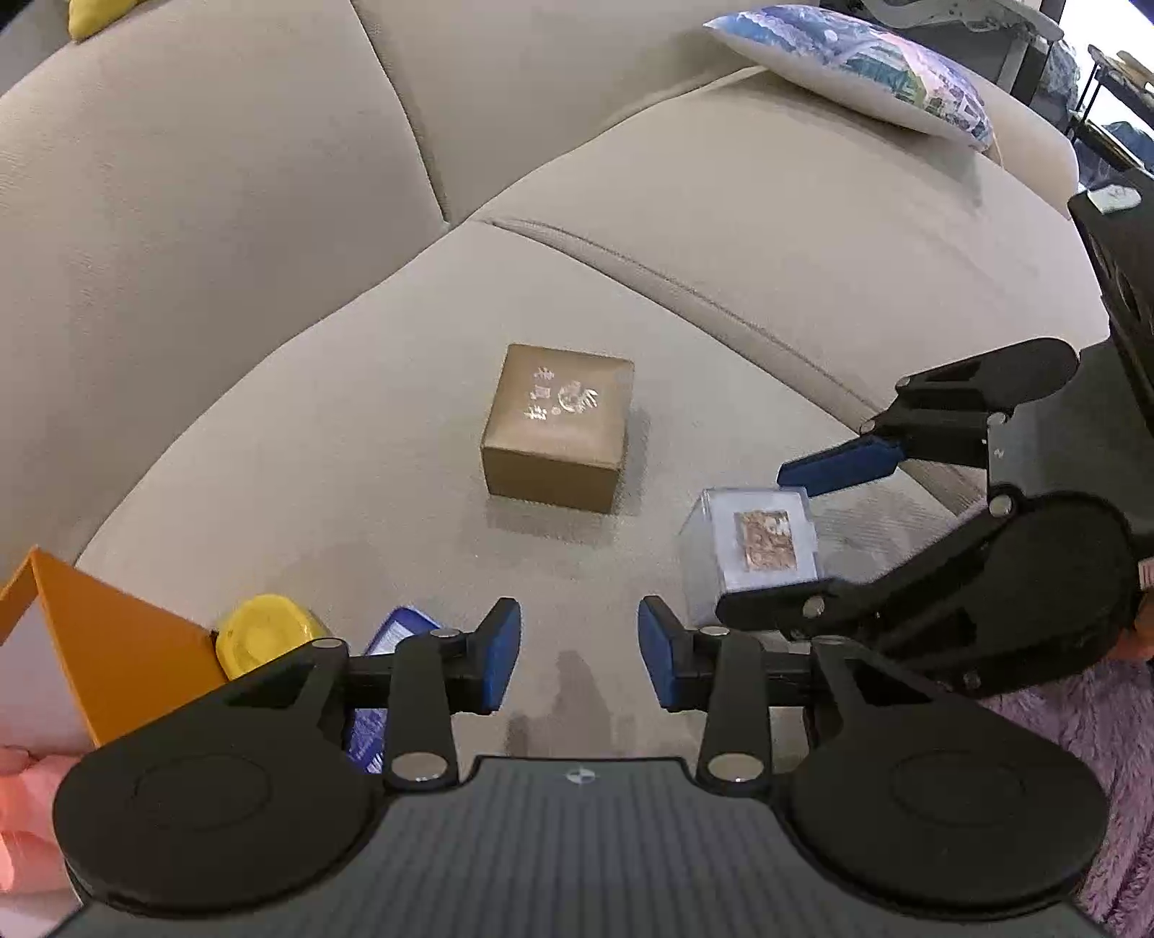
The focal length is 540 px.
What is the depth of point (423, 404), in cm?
31.9
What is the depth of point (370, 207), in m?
0.401
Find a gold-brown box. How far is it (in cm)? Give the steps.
Pixel: (558, 426)
Opposite edges: (544, 503), (568, 350)
Size in pixels = √((568 - 544)² + (503 - 350)²) = 155 px
Physical size ≈ 7.4 cm
Depth = focal length × physical size / size in pixels = 540 × 7.4 / 155 = 25.8 cm
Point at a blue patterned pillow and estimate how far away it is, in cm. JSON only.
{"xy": [859, 60], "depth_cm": 39.5}
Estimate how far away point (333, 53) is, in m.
0.307
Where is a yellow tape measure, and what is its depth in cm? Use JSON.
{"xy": [265, 639], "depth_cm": 19.3}
